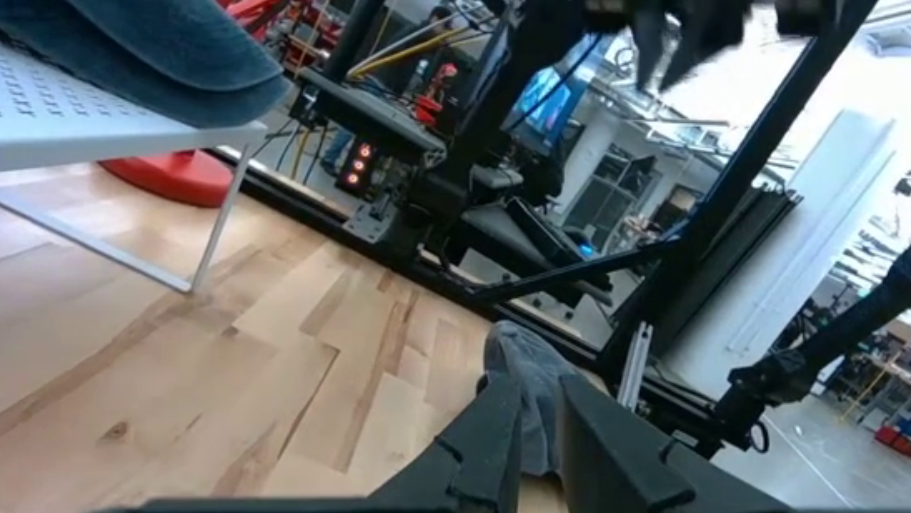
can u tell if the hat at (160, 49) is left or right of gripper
Left for the hat at (160, 49).
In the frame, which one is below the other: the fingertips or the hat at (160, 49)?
In the frame, the fingertips are below the hat at (160, 49).
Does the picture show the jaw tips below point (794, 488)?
No.
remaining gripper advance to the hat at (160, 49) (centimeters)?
24.7 cm forward.
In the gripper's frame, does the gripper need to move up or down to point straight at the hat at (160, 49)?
Move up.
